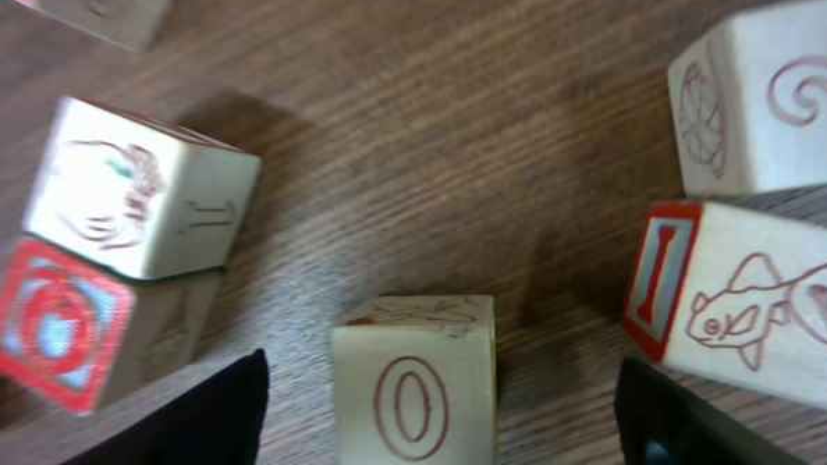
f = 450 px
Putting the pale cube near x=781, y=81 into the spot the pale block near x=412, y=341 currently occupies means moving it which way in the image, right or left?
Left
Which is safer from a crop that removes the top part of the photo, the pale cube near x=781, y=81 or the pale block near x=412, y=341?
The pale block
Seen from the camera, does reaching the pale cube near x=781, y=81 from its left put the hand between the pale block near x=412, y=341 and the pale cube near x=781, y=81?
Yes
